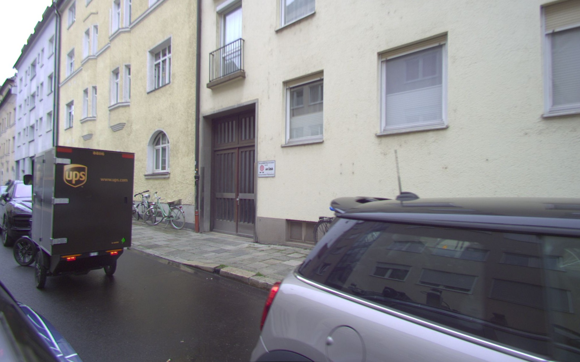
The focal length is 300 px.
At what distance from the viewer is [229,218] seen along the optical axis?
932 centimetres

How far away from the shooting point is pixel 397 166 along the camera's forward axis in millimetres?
5376

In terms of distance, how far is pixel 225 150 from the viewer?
364 inches

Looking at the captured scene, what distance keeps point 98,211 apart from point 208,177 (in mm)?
5401

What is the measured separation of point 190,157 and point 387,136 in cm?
653

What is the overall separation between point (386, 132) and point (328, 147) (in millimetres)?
1267

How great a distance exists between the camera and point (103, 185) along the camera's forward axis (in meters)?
4.24

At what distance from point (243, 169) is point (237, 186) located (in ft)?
1.70

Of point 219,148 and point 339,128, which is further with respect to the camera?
point 219,148

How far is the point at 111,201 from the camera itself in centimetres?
425

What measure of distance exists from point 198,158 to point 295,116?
12.4 ft

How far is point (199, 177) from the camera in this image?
9407 mm

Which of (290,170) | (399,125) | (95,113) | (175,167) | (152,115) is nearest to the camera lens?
(399,125)

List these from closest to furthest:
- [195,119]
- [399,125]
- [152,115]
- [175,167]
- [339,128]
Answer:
[399,125]
[339,128]
[195,119]
[175,167]
[152,115]

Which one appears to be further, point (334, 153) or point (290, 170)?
point (290, 170)

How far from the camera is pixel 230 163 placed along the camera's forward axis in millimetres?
9012

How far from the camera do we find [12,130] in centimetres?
3423

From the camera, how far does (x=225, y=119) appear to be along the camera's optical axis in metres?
9.32

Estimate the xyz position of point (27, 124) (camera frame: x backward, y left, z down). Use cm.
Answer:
(-2780, 2375, -498)

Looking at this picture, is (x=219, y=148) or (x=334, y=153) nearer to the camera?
(x=334, y=153)

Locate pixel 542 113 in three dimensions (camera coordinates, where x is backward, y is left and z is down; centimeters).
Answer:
(-412, -351, -88)

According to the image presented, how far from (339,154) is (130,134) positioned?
34.2 ft

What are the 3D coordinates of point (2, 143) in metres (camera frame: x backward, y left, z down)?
(-38.58, 36.23, -4.61)
